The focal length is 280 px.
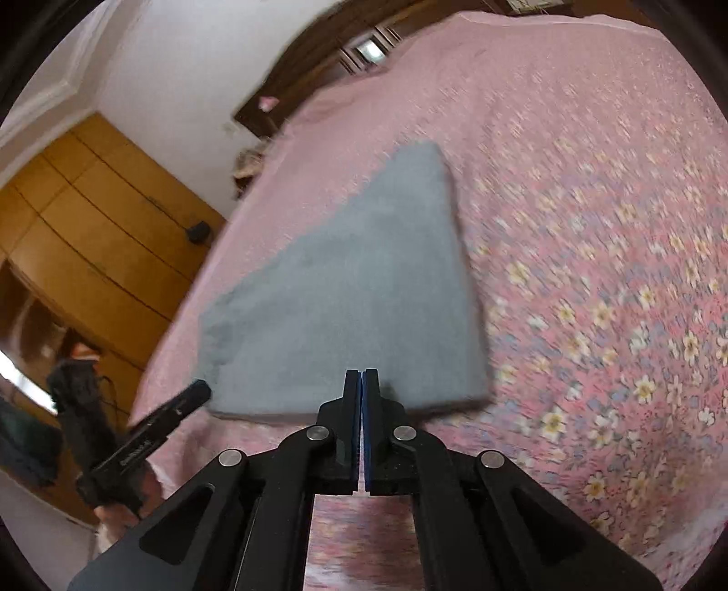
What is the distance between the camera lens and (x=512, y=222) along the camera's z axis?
15.1cm

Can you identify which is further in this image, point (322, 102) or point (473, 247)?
point (322, 102)

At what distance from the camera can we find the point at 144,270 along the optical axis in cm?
185.9

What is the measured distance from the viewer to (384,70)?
120.0 centimetres

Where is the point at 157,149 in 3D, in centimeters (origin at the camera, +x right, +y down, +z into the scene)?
(-227.7, -174.5, 205.6)

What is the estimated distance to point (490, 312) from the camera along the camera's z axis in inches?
5.37

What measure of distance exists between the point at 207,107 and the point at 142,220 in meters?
1.221

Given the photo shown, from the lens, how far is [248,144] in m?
2.150

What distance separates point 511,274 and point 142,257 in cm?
269.9

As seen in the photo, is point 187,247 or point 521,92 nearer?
point 521,92

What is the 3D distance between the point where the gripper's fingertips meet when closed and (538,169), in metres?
0.183

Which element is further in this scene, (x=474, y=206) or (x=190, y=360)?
(x=190, y=360)

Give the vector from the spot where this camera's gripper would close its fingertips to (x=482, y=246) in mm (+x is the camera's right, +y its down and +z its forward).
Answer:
(72, -74, 30)

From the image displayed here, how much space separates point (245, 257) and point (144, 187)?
270.5cm

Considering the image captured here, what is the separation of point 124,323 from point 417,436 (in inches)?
95.38

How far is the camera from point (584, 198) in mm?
119

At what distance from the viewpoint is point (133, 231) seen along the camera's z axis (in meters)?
1.802

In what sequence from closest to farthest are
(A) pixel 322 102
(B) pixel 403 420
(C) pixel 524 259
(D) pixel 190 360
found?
1. (B) pixel 403 420
2. (C) pixel 524 259
3. (D) pixel 190 360
4. (A) pixel 322 102

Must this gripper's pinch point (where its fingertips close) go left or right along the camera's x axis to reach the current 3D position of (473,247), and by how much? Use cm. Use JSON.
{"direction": "right", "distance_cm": 6.7}

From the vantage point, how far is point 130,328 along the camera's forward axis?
1.630 meters

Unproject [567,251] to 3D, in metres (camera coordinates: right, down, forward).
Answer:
(0.108, -0.030, 0.118)

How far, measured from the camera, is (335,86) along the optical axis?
137.6 centimetres

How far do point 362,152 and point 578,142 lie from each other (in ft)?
1.139

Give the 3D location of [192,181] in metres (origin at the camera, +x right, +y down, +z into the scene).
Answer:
(-1.924, -1.419, 2.456)

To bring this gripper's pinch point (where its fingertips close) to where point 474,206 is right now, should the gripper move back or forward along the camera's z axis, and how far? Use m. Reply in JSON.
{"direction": "forward", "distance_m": 0.049}

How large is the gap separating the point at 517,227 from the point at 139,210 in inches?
116.66

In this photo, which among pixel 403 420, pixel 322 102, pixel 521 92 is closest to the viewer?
pixel 403 420
